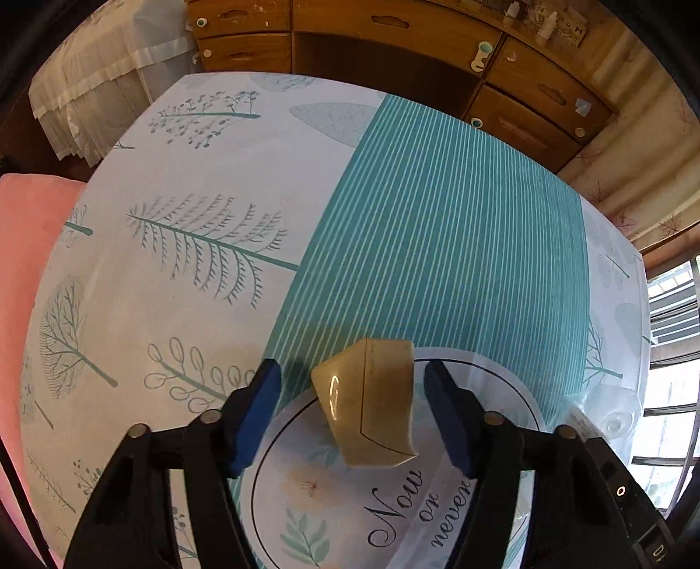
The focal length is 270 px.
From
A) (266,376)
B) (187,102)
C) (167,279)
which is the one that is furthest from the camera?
(187,102)

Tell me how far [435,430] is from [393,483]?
3.9 centimetres

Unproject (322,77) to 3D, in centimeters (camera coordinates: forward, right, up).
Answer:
(57.7, -7.4, 61.9)

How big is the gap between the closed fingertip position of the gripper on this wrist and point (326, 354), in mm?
14

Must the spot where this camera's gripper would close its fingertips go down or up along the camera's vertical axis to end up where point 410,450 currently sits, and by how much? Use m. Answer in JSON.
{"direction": "down", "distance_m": 0.034}

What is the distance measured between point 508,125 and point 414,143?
0.604 m

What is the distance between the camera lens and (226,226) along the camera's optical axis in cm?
14.9

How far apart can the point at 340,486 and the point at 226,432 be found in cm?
8.5

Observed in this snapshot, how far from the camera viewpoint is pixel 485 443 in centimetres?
6.6

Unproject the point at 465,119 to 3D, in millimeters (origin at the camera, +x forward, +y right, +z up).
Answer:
(564, 316, 476)

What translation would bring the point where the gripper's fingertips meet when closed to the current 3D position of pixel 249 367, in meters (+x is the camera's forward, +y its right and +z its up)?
(0.000, -0.052, -0.003)

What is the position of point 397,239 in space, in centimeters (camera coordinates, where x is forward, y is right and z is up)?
(15.7, 2.9, 3.4)

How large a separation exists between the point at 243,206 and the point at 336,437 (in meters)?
0.141

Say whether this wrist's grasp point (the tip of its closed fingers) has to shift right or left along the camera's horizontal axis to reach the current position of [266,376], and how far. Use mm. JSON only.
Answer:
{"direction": "left", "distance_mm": 32}

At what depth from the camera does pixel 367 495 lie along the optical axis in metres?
0.118

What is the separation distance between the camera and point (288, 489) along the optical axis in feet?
0.378

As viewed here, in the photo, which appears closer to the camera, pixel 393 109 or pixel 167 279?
pixel 167 279

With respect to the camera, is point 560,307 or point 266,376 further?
point 560,307

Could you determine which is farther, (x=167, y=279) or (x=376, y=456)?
(x=167, y=279)

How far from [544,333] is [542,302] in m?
0.022

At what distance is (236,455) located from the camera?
0.064 meters

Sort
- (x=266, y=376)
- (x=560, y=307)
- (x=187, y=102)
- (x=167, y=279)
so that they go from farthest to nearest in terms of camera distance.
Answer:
(x=187, y=102), (x=560, y=307), (x=167, y=279), (x=266, y=376)

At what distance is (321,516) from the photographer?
112mm

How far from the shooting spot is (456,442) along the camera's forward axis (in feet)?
0.249

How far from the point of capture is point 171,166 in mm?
159

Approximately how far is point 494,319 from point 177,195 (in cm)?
22.8

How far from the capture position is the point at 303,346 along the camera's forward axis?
0.136 meters
